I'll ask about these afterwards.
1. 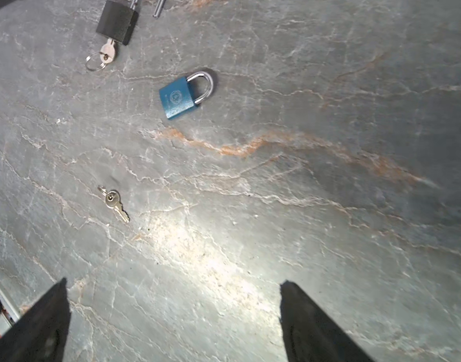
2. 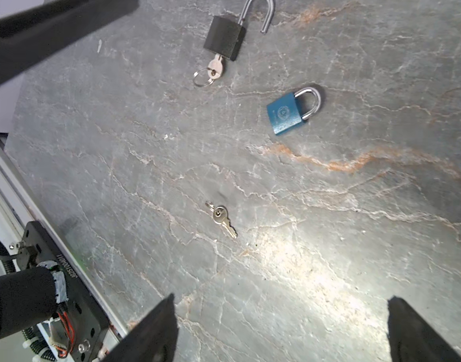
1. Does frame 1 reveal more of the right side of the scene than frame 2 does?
yes
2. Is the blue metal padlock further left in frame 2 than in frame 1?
no
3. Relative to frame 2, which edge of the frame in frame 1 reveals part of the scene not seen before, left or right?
right
